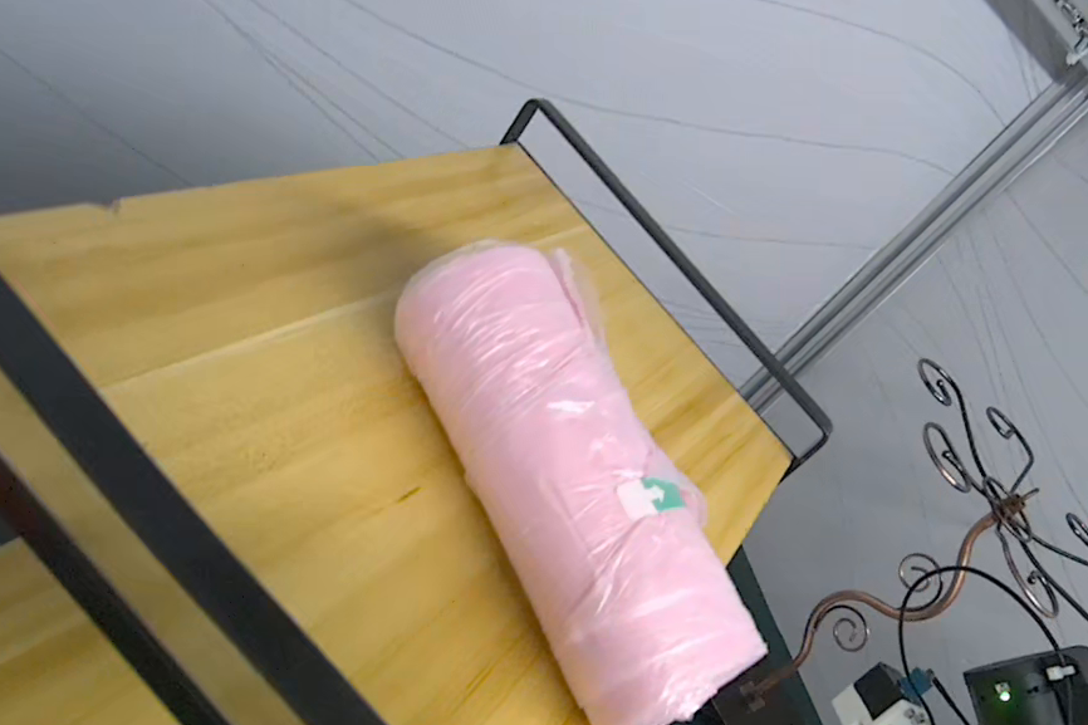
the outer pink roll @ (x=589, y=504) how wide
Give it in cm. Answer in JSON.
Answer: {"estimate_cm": 4.8}
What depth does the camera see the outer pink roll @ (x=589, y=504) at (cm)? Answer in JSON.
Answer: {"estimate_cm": 21.7}
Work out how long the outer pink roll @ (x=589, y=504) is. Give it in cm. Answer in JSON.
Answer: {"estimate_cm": 13.1}
